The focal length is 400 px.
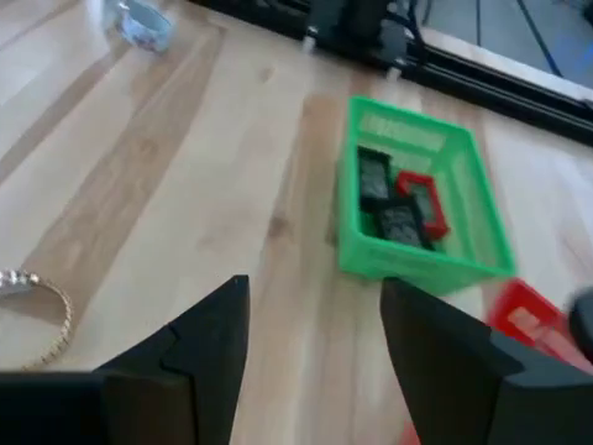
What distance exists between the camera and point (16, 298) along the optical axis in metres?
0.216

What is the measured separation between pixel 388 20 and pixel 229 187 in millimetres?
350

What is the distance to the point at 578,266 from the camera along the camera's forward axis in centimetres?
37.4

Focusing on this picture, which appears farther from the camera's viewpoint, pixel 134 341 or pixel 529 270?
pixel 529 270

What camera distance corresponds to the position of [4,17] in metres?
0.356

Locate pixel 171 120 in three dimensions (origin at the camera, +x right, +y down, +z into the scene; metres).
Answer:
(-0.107, -0.087, 0.338)

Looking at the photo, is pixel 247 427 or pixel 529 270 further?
pixel 529 270

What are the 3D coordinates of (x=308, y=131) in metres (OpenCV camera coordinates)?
(0.011, -0.086, 0.382)

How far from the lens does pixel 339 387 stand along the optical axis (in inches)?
9.43

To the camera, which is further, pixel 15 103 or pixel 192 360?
pixel 15 103

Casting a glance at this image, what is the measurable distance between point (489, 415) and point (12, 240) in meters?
0.267

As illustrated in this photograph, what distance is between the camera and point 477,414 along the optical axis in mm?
65

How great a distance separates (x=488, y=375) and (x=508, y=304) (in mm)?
217

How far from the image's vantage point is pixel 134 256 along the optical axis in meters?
0.252

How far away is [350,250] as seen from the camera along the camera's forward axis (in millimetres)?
263

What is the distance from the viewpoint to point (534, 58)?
3005 mm

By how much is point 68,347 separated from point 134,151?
15.6 centimetres
